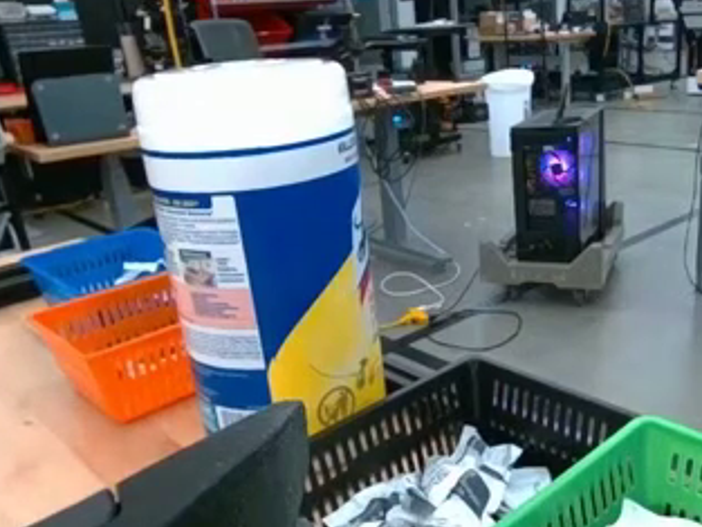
What's the z-distance of the spot at (37, 456) from the camera, in meters? A rough figure will do. Digits only. 0.5
What's the distance from my viewpoint to the spot at (689, 149), in meters? A rough figure will do. Digits only. 4.0
How much greater is the camera distance to the spot at (582, 43) than to the spot at (292, 182), in meters? A rough figure will do. Digits only. 4.2
does the spot at (86, 424) sit closer to the lens than the spot at (590, 119) does yes
